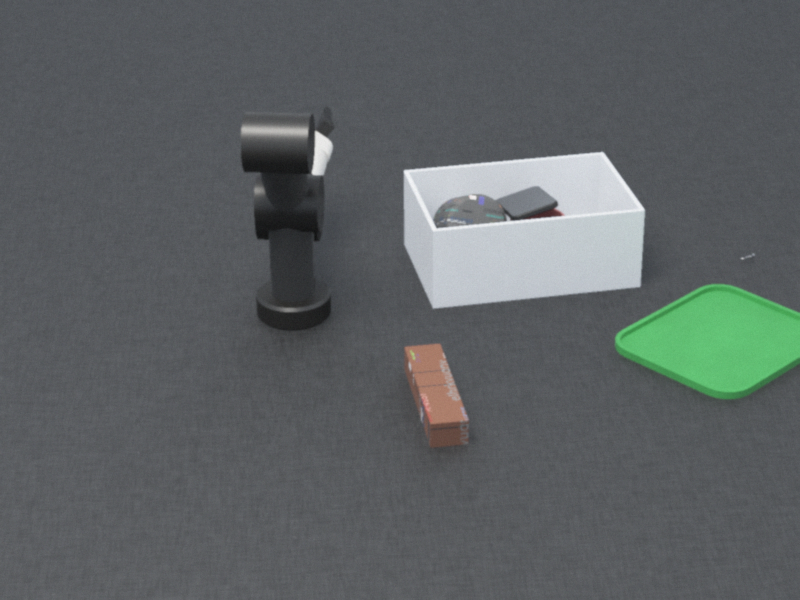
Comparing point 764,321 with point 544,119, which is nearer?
point 764,321

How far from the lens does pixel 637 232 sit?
8.727ft

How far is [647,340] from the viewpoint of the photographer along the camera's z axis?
2.562m

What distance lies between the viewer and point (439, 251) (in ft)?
8.569

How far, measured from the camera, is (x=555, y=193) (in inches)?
111.35

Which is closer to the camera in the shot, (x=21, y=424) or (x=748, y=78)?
(x=21, y=424)

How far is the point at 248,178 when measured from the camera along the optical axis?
119.40 inches

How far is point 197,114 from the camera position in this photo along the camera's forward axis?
326.2cm

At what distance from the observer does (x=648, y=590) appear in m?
2.087

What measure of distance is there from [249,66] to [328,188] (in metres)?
0.544

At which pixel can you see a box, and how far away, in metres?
(436, 396), 2.379 metres

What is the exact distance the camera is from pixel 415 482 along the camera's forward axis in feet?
7.463

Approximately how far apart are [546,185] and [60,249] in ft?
2.376

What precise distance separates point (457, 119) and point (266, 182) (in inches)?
32.05

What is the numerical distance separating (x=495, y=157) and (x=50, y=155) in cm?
72.6

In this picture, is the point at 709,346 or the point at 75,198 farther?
the point at 75,198

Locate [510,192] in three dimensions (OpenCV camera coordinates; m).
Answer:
(0.163, -0.158, 2.812)

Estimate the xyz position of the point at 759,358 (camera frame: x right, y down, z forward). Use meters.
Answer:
(0.474, 0.077, 2.518)
